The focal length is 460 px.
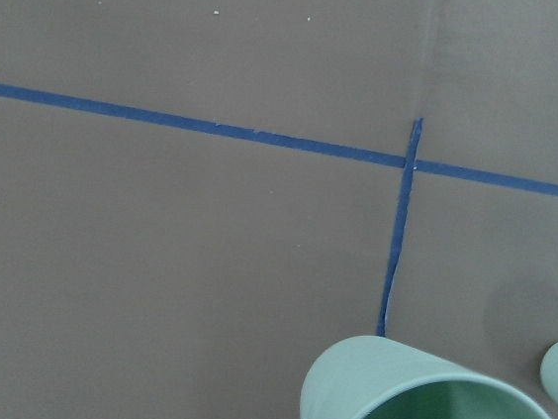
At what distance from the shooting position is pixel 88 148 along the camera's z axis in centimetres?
37.3

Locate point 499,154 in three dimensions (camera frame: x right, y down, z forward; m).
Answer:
(0.189, -0.048, 0.396)

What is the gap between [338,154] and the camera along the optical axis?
0.386 m

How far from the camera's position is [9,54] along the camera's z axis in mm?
371

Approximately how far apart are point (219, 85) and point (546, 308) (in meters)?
0.337

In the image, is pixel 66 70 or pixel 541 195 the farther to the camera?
pixel 541 195

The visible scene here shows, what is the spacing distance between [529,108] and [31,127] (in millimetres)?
418

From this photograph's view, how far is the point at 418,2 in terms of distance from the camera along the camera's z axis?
0.395 meters

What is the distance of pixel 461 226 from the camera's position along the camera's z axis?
0.392 m

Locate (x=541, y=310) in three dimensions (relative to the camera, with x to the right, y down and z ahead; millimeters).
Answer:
(226, 87, 395)

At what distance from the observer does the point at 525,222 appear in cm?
39.6

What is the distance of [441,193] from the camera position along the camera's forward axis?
39.2 centimetres

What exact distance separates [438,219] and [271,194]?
0.143m

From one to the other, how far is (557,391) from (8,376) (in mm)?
439

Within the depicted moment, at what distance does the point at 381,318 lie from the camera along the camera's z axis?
1.263 ft

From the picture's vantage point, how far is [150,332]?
1.220 ft

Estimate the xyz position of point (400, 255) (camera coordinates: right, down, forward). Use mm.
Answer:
(102, 38, 388)

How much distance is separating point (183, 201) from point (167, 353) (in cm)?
12.4

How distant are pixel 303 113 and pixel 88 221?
19.7 cm

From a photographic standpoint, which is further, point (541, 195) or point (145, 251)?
point (541, 195)
